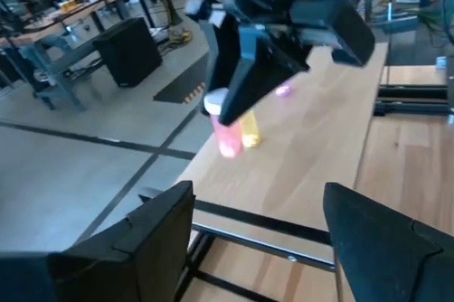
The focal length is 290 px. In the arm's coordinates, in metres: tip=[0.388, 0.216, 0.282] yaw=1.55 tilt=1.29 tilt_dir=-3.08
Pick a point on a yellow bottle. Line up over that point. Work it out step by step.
Yellow bottle: at (251, 130)
Where the gripper would land: below the image
Gap right in the image ≈ -0.028 m
Gap up in the image ≈ 0.220 m
Image right, in the arm's axes = (cos(yaw), sin(yaw)) = (cos(1.55), sin(1.55)) = (0.021, 1.000)
Image up, in the arm's axes = (-sin(yaw), cos(yaw)) = (-1.000, 0.021)
Move = gap right × image right + gap up × image up = -0.028 × (0.021, 1.000) + 0.220 × (-1.000, 0.021) = (-0.221, -0.023) m
Goal = tip + move = (0.388, 0.216) + (-0.221, -0.023) = (0.167, 0.193) m
Length of the move = √((-0.221)² + (-0.023)²) = 0.222 m
Already lined up (within 0.02 m)? 0.222 ≥ 0.02, so no
